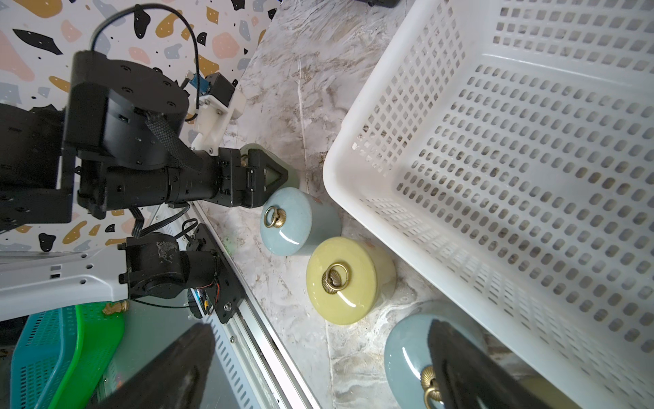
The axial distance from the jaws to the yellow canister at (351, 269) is 0.105 metres.
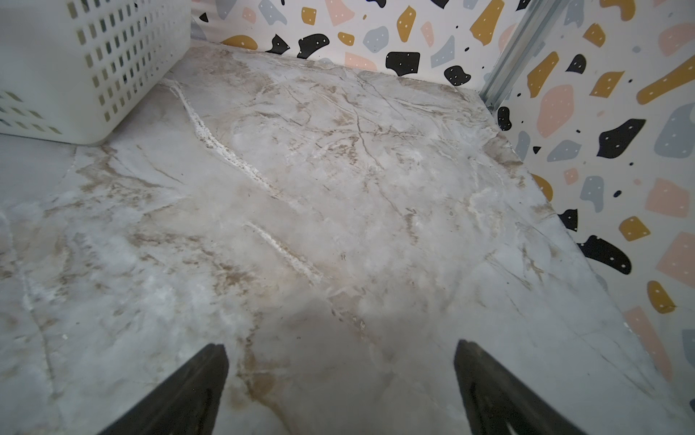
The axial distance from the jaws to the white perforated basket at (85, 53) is 0.120 metres.
